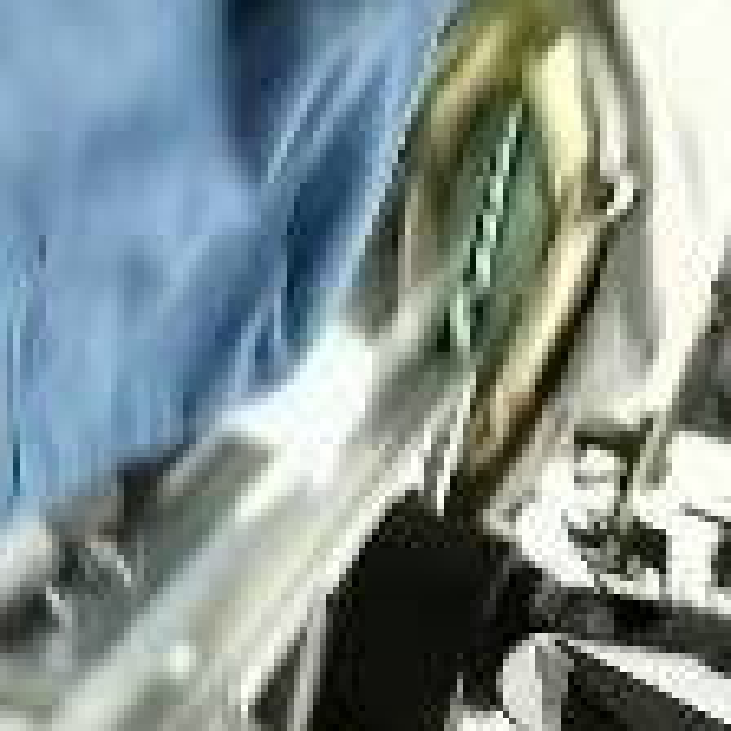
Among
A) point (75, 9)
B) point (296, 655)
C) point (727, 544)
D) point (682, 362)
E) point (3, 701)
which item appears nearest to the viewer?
point (75, 9)

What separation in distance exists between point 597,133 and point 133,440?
426mm

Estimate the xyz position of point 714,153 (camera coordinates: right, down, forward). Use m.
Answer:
(0.189, -0.115, 0.885)

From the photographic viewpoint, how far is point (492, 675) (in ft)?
2.488

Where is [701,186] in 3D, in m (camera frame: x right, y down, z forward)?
(0.182, -0.097, 0.882)

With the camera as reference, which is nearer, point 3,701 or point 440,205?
point 3,701

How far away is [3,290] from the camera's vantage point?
0.369m

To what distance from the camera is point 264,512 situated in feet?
2.180

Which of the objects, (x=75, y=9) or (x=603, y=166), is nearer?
(x=75, y=9)

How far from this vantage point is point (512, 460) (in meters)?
0.974

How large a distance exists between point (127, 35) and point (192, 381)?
0.459ft

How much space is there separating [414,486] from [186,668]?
0.227m

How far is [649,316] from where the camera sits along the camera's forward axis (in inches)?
35.52

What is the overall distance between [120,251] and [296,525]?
344mm

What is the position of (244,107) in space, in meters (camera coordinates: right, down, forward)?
(-0.034, -0.072, 0.440)

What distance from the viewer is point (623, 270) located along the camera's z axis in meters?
0.893

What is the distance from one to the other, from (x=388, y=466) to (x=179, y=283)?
1.236ft

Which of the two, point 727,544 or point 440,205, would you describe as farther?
point 727,544

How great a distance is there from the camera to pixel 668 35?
84.0 centimetres

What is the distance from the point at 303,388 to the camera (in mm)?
667

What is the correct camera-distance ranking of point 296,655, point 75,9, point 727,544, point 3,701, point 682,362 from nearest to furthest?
point 75,9 → point 3,701 → point 296,655 → point 682,362 → point 727,544

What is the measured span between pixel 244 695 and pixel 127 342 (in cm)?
26.7

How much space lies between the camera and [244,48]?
1.429 ft
